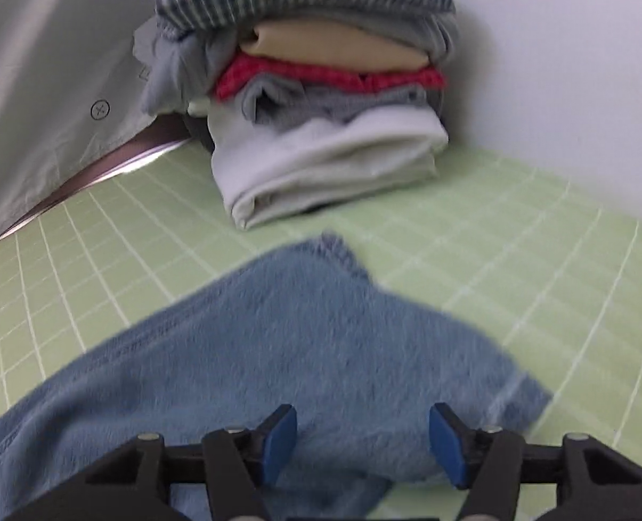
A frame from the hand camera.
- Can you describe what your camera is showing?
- Two black gripper fingers with blue tips are open over a blue piece of fabric on a pale green surface with white grid lines, with a stack of folded clothes behind it.
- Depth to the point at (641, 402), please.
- Around 17.4 cm
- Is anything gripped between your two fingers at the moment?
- No, the fingers are open
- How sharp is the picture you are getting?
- The picture is somewhat soft and slightly blurry, though the main items are still easy to make out.
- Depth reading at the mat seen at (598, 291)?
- Around 25.3 cm
